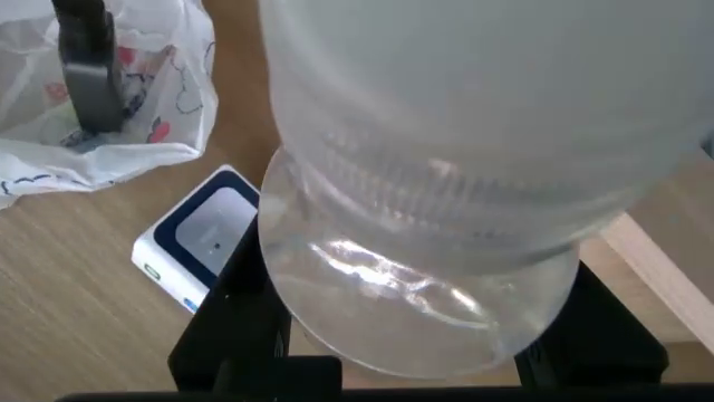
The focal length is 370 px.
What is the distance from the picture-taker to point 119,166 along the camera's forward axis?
30.7cm

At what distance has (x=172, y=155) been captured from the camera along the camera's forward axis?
12.91 inches

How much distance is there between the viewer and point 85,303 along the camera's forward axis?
0.316 m

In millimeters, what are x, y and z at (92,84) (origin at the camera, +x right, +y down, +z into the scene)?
(-209, -90, 287)

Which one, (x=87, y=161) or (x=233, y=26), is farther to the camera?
(x=233, y=26)

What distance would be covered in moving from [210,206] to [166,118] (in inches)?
4.59

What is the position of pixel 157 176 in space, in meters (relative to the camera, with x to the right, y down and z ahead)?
(-0.207, -0.022, 0.381)

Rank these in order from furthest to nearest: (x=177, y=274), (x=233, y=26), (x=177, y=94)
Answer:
(x=233, y=26) > (x=177, y=94) > (x=177, y=274)

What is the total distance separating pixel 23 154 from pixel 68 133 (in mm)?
76

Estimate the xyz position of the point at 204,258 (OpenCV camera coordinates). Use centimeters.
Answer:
(-11.7, 4.7, 28.2)

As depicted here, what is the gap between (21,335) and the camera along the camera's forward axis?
0.950ft

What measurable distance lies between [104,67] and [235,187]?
134mm

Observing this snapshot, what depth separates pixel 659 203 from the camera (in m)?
0.297

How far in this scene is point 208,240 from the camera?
0.290 meters

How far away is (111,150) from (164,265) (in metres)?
0.117

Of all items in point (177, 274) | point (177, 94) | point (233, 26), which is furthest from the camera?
point (233, 26)

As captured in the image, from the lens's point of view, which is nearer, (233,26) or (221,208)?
(221,208)

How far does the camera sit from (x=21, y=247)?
1.016 ft

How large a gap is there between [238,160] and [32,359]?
0.244 meters

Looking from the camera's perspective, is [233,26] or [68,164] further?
[233,26]

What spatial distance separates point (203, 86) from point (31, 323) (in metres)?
0.242

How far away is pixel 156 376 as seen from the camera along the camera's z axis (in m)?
0.311

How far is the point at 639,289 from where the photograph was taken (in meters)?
0.461
